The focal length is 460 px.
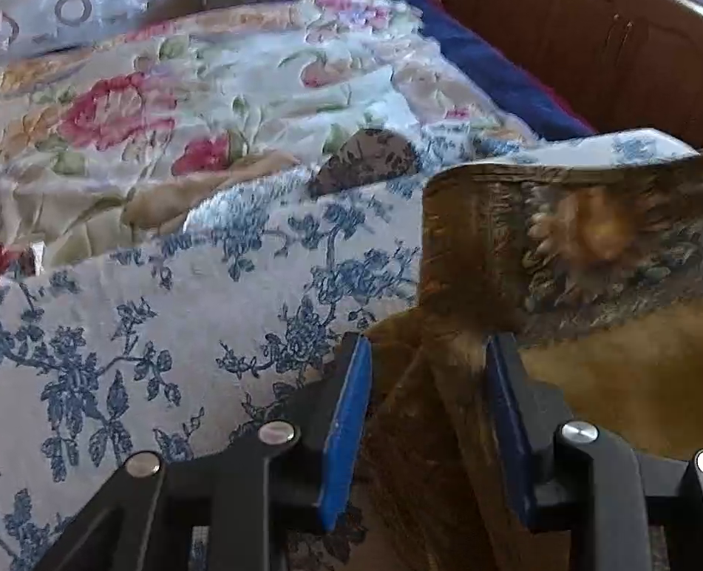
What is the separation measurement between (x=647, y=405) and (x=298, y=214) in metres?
0.173

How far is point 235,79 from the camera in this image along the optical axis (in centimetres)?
82.0

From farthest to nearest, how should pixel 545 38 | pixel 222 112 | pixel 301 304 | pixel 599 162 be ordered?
1. pixel 545 38
2. pixel 222 112
3. pixel 599 162
4. pixel 301 304

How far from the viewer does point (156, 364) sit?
0.568ft

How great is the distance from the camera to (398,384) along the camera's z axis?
0.147 m

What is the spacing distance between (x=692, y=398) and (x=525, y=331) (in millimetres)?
57

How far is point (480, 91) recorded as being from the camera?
2.654ft

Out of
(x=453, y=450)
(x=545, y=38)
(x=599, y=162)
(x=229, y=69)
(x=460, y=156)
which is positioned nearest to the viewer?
(x=453, y=450)

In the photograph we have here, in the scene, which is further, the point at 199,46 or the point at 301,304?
the point at 199,46

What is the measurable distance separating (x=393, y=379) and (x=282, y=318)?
2.21 inches

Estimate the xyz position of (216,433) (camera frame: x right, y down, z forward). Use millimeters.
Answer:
(-51, 55, 157)

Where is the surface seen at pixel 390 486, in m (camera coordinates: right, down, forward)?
(0.011, 0.066, 0.139)

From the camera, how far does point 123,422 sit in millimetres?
157

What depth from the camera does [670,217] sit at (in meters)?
0.130

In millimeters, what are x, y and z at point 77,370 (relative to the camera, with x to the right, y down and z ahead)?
(-119, 39, 168)

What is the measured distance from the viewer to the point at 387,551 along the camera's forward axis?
0.132 meters

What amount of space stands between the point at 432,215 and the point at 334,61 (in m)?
0.847

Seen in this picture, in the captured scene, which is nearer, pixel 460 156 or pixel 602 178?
pixel 602 178

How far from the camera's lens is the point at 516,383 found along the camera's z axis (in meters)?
0.090

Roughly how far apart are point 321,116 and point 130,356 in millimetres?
637

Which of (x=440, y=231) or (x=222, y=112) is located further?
(x=222, y=112)

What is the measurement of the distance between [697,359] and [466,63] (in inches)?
37.02

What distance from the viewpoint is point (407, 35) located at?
37.92 inches
